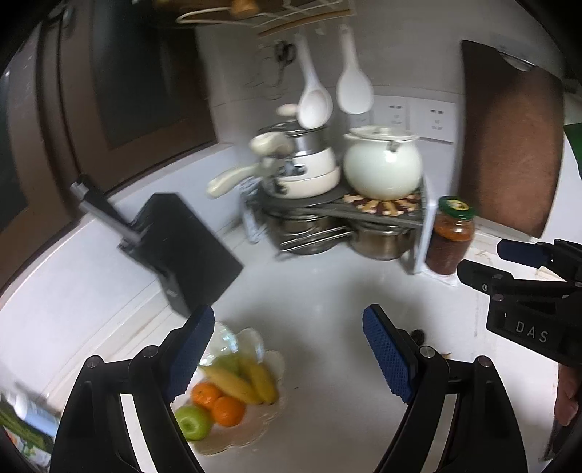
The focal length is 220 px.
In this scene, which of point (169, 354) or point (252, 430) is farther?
point (252, 430)

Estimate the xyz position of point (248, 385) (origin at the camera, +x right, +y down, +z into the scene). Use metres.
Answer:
(-0.051, 0.177, 0.244)

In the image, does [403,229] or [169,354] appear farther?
[403,229]

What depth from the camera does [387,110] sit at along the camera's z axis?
388mm

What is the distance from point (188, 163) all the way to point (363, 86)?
1.243 feet

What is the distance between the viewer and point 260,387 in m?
0.24

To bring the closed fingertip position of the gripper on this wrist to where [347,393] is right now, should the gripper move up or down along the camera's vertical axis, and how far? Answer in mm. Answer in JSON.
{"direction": "down", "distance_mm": 166}

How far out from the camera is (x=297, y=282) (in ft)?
1.45

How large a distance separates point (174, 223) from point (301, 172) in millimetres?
246

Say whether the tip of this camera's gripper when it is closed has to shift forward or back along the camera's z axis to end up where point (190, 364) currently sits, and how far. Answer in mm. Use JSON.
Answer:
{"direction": "back", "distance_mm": 52}

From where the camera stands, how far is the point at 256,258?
1.716 feet

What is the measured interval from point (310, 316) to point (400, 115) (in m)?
0.45

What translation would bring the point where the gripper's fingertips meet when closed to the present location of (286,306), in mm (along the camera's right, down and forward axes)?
(-3, 74, 266)

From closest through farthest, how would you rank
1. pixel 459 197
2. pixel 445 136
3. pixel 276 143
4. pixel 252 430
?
pixel 252 430
pixel 276 143
pixel 445 136
pixel 459 197

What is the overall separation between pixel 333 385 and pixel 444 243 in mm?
310

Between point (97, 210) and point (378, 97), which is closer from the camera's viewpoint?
point (97, 210)

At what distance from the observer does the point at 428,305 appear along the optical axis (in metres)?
0.34

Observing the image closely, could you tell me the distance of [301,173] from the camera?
409 millimetres

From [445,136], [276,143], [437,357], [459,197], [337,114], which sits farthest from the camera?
[337,114]

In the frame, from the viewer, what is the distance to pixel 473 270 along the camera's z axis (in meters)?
0.12

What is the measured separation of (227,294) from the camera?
0.44 meters

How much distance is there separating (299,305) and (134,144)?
46.8 centimetres

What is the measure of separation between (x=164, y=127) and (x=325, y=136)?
14.00 inches

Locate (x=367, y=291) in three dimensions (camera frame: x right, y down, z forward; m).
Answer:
(0.148, 0.083, 0.394)

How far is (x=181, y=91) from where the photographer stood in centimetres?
38.8

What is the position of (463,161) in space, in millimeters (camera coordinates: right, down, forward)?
(363, -177, 333)

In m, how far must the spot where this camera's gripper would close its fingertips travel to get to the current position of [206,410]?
0.22
